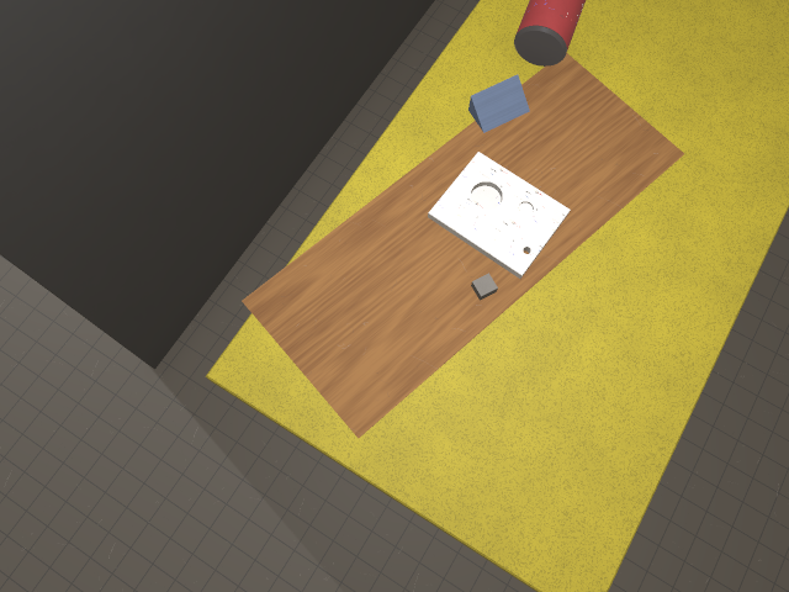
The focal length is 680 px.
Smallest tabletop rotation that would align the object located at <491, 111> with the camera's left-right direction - 28 degrees
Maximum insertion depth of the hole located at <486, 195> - 11 millimeters
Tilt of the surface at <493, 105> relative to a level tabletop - 37 degrees
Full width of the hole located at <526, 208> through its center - 19 millimeters
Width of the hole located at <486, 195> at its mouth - 41 millimeters
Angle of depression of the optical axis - 70 degrees
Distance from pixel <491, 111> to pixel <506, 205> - 143 millimeters
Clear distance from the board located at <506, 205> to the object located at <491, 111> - 38 millimeters
